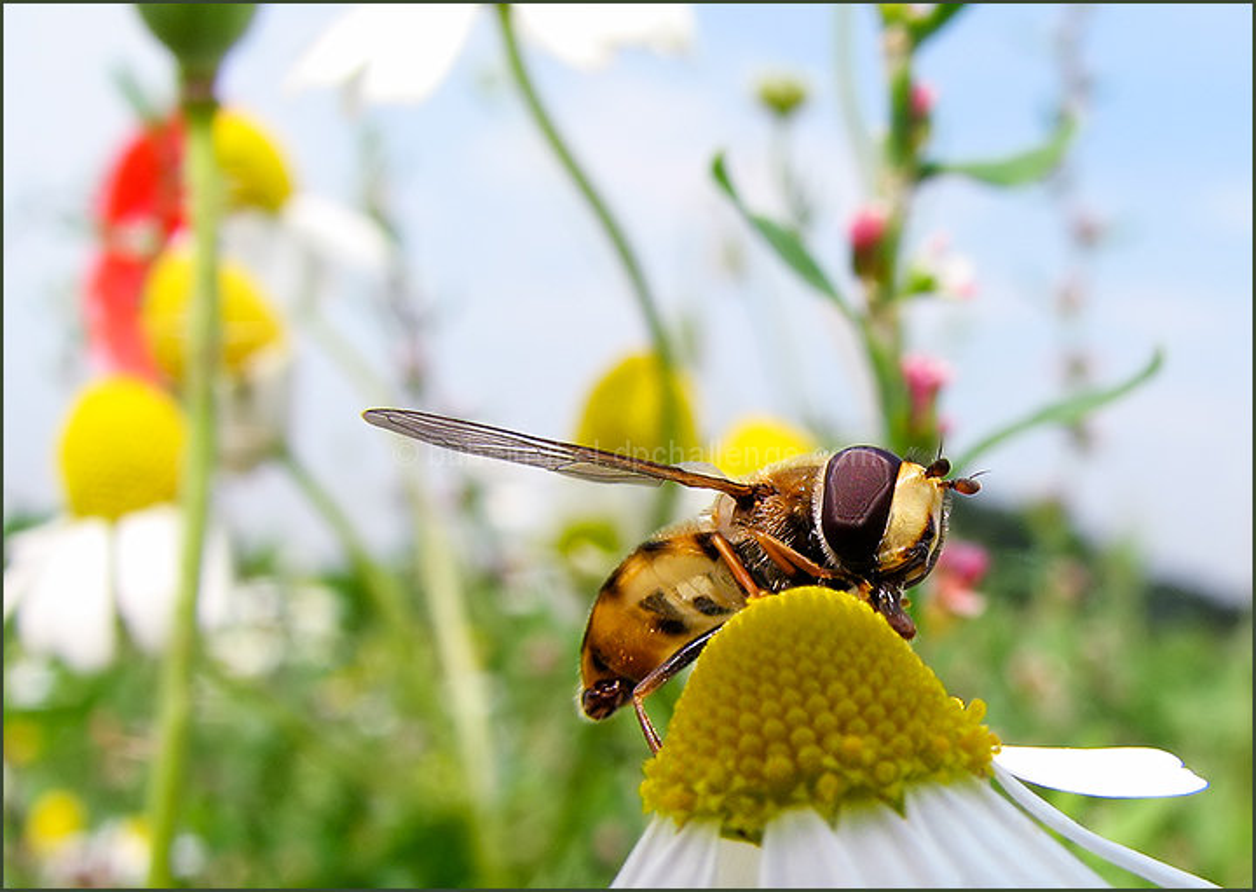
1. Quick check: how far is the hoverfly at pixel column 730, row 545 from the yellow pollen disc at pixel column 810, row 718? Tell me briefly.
About 0.3 in.
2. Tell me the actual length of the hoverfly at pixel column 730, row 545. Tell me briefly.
Looks like 0.5 in.
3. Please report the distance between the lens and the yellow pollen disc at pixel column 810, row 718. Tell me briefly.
1.5 in, roughly.
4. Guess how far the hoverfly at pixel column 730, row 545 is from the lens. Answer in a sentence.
It's 1.8 in away.
